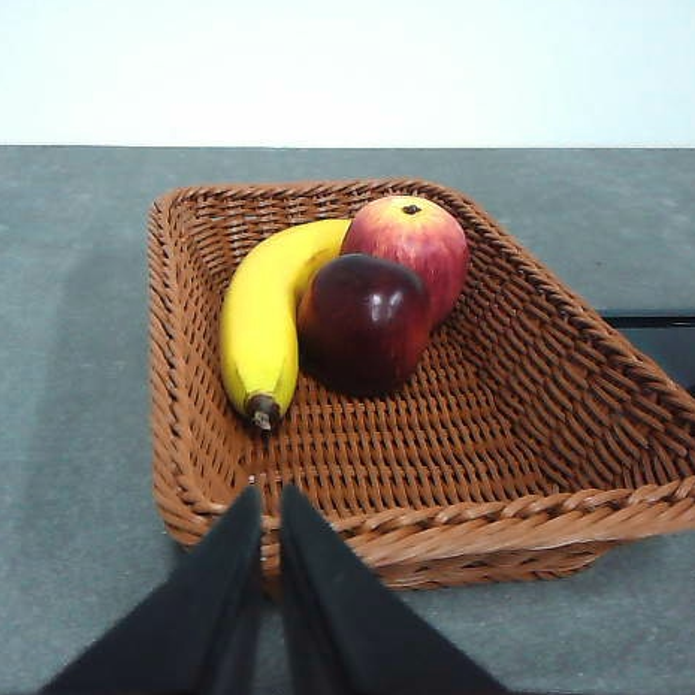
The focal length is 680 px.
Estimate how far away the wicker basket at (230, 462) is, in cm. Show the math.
Real size: about 19.0 cm
Opposite edges: (152, 390), (669, 378)
Size in the image = sqrt((669 - 152)^2 + (390 - 378)^2) = 517 px
Depth = focal length * real size / size in the image = 680 * 19.0 / 517 = 25.0 cm
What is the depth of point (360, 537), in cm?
18.9
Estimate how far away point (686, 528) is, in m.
0.20
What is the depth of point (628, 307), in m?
0.44
